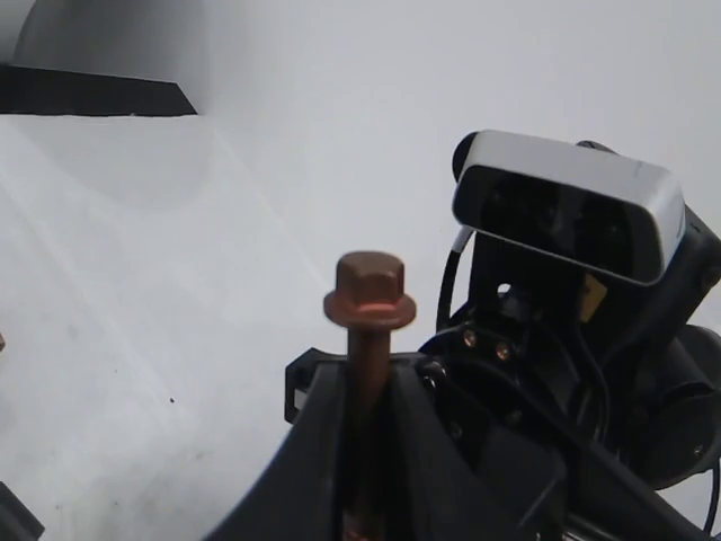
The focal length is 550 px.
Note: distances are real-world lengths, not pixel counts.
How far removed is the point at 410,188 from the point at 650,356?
34.1cm

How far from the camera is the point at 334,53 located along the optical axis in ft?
1.751

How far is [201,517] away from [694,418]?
30.8 cm

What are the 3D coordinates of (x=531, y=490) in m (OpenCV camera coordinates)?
(0.048, 0.069, 0.159)

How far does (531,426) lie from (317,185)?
42.2cm

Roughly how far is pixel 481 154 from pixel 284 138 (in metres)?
0.412

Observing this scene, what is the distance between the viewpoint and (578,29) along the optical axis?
45.4 centimetres

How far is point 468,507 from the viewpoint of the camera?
0.077 meters

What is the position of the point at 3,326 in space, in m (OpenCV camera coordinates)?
(-0.226, 0.050, 0.355)

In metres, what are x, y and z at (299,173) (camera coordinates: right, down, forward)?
(-0.064, -0.076, 0.571)

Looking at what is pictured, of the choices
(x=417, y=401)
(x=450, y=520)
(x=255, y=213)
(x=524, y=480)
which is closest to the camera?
(x=450, y=520)

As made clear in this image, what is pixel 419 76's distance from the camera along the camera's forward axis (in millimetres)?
508

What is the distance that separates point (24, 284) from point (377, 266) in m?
0.359

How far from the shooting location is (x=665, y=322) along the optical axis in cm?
20.5

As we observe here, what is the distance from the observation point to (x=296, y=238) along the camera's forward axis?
592 mm

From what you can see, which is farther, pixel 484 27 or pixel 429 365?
pixel 484 27

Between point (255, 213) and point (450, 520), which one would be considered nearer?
point (450, 520)

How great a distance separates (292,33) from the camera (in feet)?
1.788

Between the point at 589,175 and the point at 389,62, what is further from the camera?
the point at 389,62

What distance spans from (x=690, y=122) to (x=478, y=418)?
37.4 cm

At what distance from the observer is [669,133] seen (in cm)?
44.5

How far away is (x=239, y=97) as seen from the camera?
0.580 metres

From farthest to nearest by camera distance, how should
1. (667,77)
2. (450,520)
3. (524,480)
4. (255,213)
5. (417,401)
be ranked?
(255,213)
(667,77)
(524,480)
(417,401)
(450,520)
